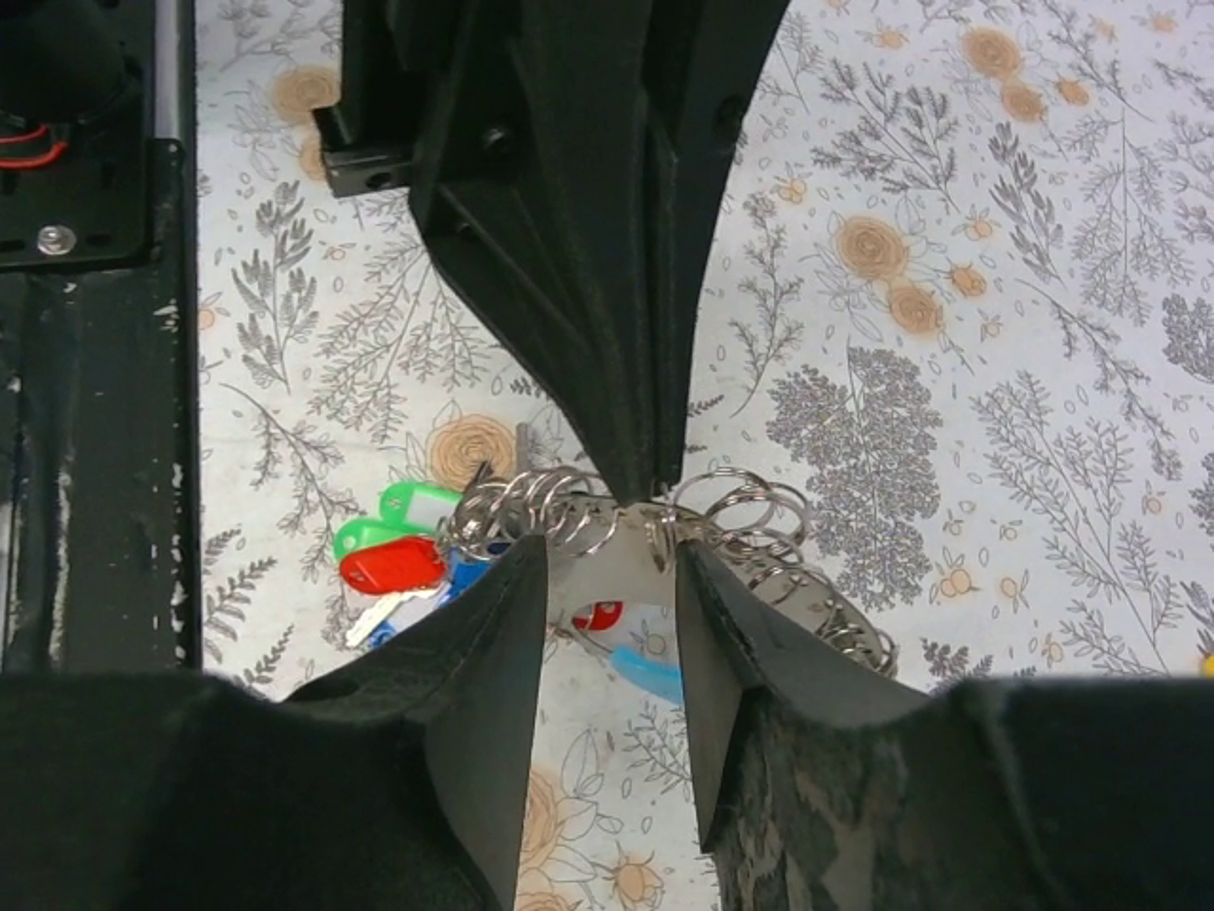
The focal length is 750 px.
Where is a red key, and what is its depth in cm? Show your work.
Pixel: (406, 564)
Edges: (388, 544), (396, 591)
Span in the image = √((396 − 388)² + (591 − 544)²) = 48 px
True span ≈ 1.9 cm
Distance from the camera = focal length × true span / span in the image = 750 × 1.9 / 48 = 29.7 cm
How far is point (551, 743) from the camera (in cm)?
29.1
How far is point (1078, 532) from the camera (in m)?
0.35
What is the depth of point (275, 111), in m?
0.37
